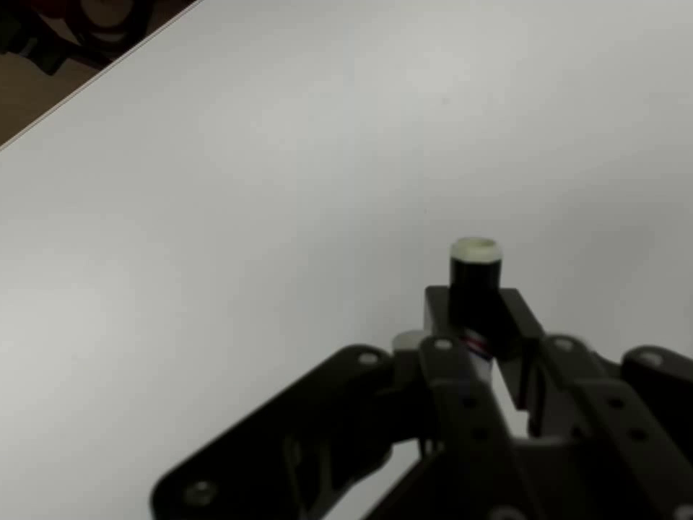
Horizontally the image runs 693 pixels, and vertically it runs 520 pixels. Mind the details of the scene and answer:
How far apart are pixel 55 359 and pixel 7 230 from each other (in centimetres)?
7.6

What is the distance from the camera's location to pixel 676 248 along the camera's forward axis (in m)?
0.287

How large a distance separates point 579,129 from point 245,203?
188 mm

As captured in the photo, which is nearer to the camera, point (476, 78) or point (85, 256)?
point (476, 78)

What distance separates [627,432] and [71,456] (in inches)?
12.77

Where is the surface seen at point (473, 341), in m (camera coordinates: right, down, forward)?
(0.039, 0.025, 0.159)

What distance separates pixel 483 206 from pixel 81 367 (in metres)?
0.246

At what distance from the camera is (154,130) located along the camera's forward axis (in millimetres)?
296

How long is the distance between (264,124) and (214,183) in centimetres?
4.2

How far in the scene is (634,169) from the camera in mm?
283

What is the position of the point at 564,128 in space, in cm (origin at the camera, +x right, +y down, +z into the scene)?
(11.9, -7.2, 28.2)

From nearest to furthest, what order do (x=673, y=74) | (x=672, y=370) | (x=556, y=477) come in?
(x=556, y=477) < (x=672, y=370) < (x=673, y=74)

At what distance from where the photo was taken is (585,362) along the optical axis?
0.118 metres

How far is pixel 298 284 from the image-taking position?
0.989 ft

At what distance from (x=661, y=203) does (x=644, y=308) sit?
60mm

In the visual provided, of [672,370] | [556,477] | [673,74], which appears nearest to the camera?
[556,477]

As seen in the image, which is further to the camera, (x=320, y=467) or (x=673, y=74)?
(x=673, y=74)

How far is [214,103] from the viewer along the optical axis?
0.292 metres

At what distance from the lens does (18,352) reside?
31.5 centimetres

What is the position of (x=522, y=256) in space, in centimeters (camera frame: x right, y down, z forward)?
(9.9, -0.2, 29.2)

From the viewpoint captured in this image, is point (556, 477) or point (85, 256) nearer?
point (556, 477)

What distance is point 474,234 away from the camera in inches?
11.51

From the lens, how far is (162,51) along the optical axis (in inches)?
11.42
